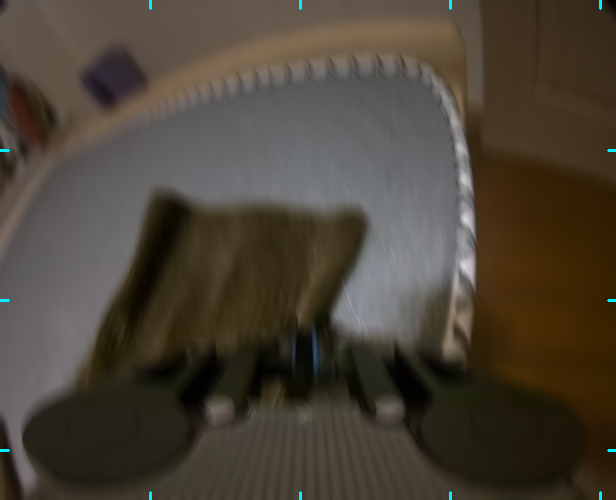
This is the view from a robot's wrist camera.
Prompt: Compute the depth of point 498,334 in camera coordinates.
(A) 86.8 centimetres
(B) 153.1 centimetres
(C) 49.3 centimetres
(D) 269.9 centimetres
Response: C

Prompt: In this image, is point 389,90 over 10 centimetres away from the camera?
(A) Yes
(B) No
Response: A

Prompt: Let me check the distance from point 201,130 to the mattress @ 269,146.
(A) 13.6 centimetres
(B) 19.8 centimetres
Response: A

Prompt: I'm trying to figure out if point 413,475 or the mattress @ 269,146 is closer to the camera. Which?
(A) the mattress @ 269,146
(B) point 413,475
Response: B

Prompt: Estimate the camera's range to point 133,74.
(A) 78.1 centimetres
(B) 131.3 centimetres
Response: A

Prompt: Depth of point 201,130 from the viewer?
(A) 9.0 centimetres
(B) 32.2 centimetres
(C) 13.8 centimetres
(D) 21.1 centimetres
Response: B

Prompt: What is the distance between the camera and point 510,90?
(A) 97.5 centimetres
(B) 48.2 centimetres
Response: B

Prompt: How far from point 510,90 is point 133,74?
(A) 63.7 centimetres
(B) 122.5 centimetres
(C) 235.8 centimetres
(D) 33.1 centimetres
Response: B

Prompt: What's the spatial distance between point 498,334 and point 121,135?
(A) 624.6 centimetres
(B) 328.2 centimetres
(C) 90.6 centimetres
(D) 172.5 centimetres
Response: C

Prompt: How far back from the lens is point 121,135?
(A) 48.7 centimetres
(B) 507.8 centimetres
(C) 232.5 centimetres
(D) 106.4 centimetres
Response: A

